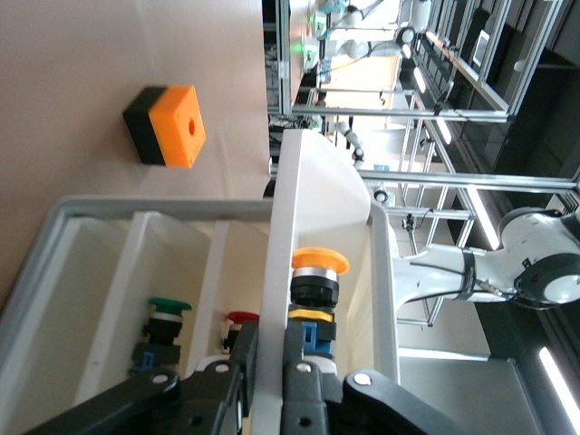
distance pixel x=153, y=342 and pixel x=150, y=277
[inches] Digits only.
2
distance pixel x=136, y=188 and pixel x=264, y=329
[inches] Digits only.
14
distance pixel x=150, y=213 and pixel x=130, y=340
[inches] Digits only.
4
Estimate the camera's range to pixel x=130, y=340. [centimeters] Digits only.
28
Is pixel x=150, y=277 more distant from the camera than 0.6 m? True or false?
False
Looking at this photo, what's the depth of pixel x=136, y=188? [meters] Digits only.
0.44
